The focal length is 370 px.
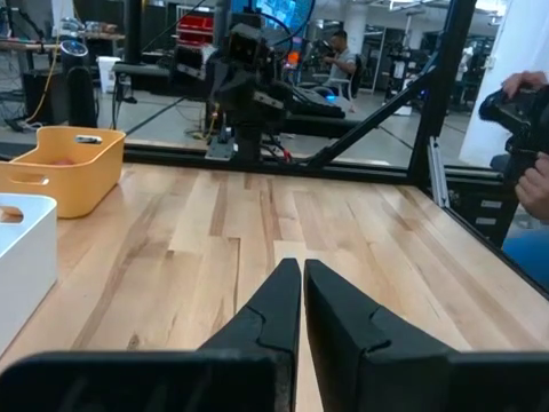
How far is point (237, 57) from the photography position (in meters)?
0.55

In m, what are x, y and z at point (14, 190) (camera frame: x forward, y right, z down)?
(0.458, -0.328, -0.019)

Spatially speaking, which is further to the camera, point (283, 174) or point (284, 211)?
point (283, 174)

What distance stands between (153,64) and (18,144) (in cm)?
301.1

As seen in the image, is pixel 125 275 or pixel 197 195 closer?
pixel 125 275

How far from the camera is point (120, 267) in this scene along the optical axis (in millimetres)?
405

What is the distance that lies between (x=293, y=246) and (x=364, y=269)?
0.10 metres

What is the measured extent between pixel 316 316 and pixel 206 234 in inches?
16.63

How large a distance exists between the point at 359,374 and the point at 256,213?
0.52 m

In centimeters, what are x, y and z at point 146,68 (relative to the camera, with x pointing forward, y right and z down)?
(106.3, -36.9, -39.8)

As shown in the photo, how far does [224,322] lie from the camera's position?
344 millimetres

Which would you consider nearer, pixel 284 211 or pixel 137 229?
pixel 137 229

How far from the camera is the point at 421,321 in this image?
376mm

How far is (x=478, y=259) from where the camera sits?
1.690ft

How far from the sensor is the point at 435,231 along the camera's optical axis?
586mm

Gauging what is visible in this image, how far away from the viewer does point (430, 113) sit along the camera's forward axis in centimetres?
73.3

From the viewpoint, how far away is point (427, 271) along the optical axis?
1.532 ft

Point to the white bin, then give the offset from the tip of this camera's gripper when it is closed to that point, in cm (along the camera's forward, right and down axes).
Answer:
(2, 286), offset (15.7, -20.9, 3.9)
